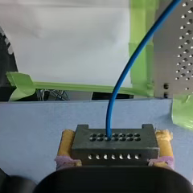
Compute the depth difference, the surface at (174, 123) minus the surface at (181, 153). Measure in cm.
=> -9.8 cm
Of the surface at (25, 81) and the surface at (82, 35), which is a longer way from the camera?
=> the surface at (25, 81)
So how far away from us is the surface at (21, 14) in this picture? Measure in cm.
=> 41.9 cm
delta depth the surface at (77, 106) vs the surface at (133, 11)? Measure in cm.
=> 18.8 cm
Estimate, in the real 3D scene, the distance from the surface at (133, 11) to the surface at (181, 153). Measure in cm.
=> 42.0 cm
